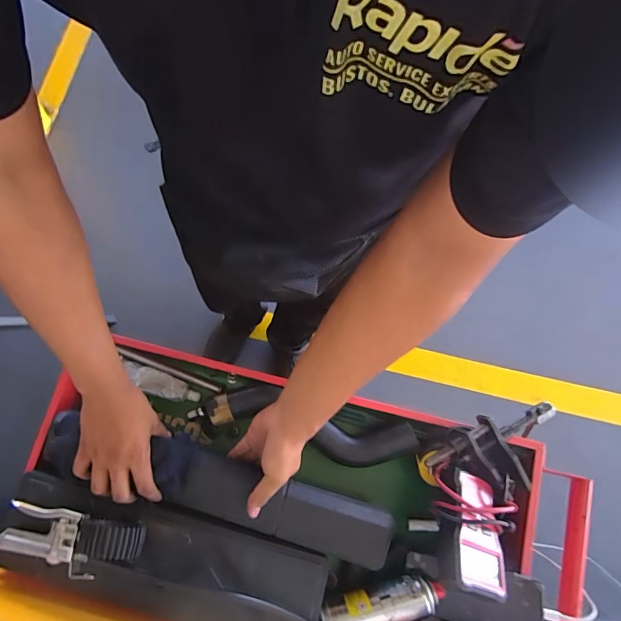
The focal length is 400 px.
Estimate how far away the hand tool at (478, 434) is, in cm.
54.4
